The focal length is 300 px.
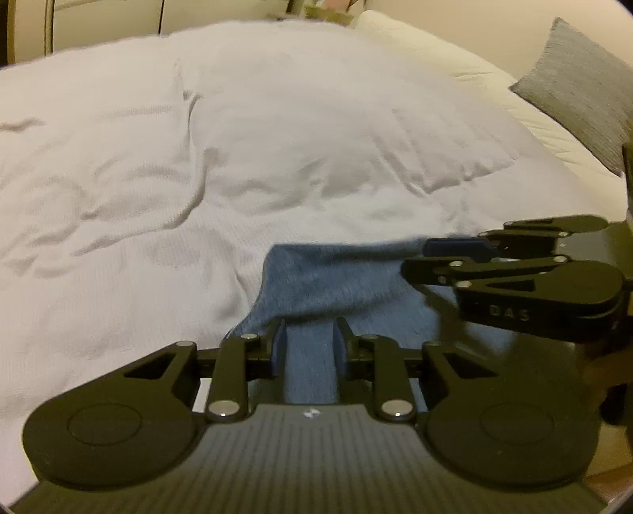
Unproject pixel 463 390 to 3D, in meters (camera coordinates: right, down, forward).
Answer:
(0.038, 0.033, 0.063)

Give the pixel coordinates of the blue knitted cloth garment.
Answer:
(336, 285)

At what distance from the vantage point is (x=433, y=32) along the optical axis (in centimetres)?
94.7

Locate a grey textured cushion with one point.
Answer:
(582,91)

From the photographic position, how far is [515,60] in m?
0.707

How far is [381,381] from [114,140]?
1.246 ft

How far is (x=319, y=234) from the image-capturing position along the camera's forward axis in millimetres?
257

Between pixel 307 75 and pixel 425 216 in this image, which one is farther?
pixel 307 75

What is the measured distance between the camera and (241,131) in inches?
12.65

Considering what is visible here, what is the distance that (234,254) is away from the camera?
0.761 ft

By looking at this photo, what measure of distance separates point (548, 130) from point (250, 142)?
2.678ft

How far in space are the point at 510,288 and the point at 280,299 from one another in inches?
5.10

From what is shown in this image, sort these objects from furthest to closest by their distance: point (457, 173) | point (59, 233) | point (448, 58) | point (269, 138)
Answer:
point (448, 58) > point (457, 173) > point (269, 138) > point (59, 233)

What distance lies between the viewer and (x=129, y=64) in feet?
1.576

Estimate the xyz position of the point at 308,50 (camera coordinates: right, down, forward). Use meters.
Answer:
(-0.010, -0.439, 0.516)

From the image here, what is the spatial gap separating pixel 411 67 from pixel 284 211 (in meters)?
0.654

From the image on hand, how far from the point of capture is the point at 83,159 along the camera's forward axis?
25.3 cm

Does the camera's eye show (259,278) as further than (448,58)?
No

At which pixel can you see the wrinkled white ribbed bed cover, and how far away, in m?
(276, 138), 0.318 m

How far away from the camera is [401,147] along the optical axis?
37.3 centimetres

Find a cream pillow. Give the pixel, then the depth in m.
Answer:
(415, 43), 0.908 m
